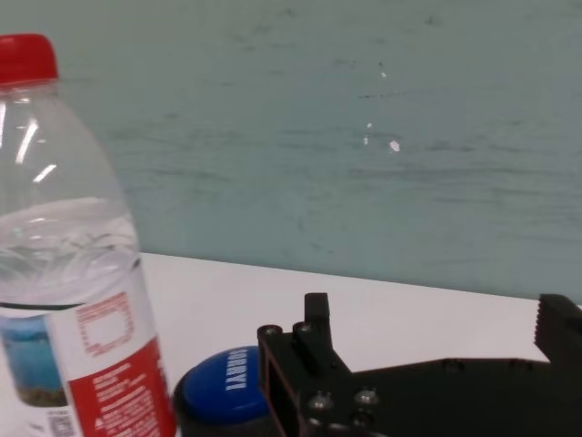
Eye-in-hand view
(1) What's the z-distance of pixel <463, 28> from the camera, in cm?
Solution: 39.5 cm.
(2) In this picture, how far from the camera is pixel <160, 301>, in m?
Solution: 0.520 m.
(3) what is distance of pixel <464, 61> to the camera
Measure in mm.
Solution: 402 mm.
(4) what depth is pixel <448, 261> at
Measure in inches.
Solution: 18.1 in.
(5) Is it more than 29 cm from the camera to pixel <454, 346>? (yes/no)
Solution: Yes.
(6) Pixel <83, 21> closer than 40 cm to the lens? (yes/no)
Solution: No.
